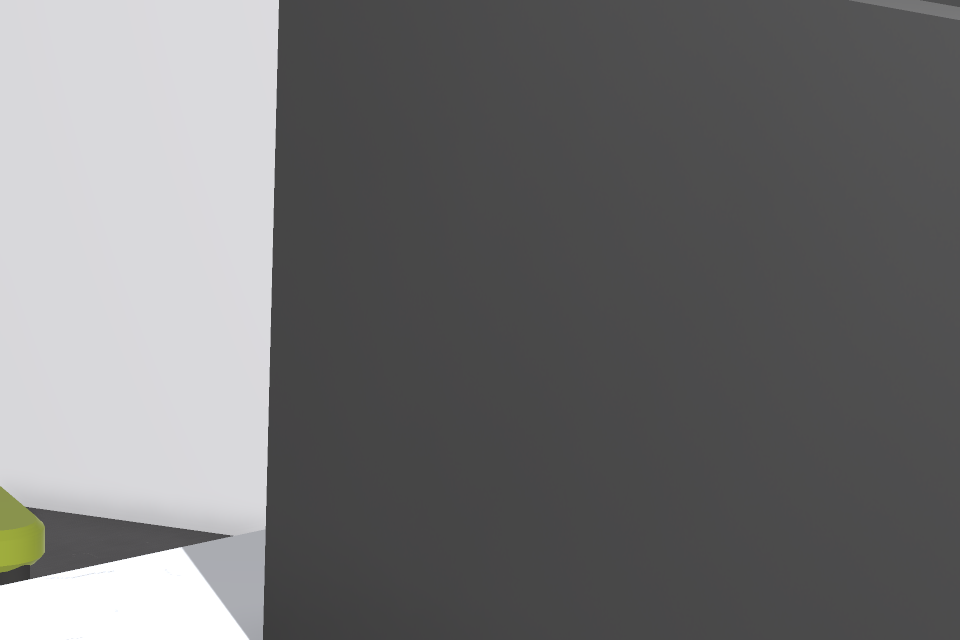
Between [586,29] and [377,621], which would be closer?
[586,29]

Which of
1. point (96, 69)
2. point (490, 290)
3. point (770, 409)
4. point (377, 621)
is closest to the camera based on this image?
point (770, 409)

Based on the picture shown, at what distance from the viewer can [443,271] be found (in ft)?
2.427

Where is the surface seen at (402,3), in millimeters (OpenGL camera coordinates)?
(-16, 65, -746)

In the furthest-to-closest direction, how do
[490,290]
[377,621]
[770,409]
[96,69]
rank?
[96,69] > [377,621] > [490,290] > [770,409]

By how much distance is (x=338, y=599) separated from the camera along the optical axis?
2.581ft

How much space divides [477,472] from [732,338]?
9.4 centimetres

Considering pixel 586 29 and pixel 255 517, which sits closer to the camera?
pixel 586 29

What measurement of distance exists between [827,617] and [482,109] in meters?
0.140

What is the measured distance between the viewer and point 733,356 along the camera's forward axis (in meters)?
0.657

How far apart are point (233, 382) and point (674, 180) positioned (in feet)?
12.033

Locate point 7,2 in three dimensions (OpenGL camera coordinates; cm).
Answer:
(-56.3, 37.8, -434.7)

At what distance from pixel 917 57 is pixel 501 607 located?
6.86 inches

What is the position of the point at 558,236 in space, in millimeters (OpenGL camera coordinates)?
(15, 16, -703)

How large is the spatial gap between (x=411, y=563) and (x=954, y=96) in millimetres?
205

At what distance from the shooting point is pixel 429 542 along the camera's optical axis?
752 mm

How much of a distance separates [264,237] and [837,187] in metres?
3.660

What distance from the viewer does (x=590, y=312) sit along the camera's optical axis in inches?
27.36

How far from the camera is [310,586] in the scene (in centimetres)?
79.7

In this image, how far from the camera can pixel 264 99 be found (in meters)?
4.243

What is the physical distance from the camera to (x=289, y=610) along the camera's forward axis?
80.6 cm

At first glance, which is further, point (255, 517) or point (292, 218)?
point (255, 517)

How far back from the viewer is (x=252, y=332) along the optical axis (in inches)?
169.26
